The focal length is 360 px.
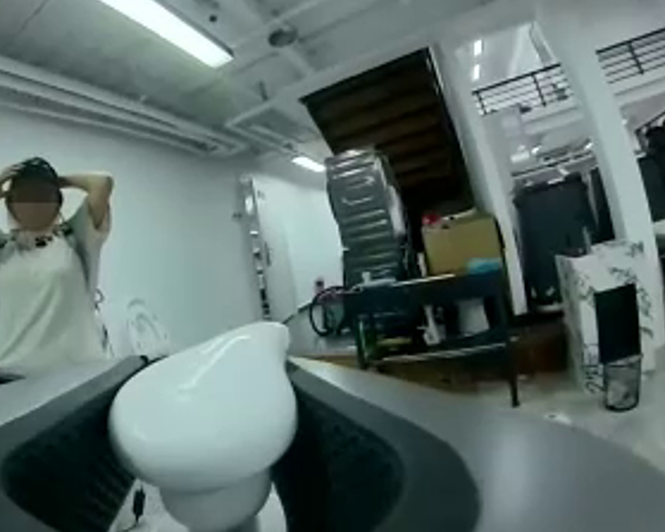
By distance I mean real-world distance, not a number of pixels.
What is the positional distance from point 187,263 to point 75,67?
6.691 ft

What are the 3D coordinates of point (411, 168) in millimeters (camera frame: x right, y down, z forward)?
(942, -1093, 4221)

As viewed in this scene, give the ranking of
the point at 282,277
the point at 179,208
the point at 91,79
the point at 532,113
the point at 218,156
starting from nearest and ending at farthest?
1. the point at 91,79
2. the point at 179,208
3. the point at 218,156
4. the point at 282,277
5. the point at 532,113

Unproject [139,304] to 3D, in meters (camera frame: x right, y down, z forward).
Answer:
(-1.497, 0.362, 2.628)

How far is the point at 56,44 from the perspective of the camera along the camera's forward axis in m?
1.61

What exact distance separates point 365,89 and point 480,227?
1.74m

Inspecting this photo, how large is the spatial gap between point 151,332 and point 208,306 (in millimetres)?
950

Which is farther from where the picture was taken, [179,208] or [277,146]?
[277,146]

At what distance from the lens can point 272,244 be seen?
16.128 ft

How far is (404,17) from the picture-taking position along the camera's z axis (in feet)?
8.46

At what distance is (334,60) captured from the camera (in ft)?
9.57

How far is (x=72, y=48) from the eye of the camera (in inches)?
67.61

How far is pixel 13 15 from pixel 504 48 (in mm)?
8611

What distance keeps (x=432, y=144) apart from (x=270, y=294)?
8.664 feet

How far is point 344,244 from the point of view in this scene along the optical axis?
10.518 ft

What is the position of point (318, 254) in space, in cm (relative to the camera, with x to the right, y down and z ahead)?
(-24.3, -20.1, 646.2)

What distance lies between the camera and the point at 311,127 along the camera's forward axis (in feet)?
13.23

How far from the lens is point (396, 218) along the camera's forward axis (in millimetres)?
3125

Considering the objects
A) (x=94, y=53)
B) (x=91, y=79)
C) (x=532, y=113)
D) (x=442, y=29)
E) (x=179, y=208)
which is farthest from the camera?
(x=532, y=113)

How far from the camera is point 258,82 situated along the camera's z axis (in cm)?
306.9

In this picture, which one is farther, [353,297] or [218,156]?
[218,156]

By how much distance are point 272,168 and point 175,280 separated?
2.84m

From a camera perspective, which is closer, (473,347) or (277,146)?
(473,347)
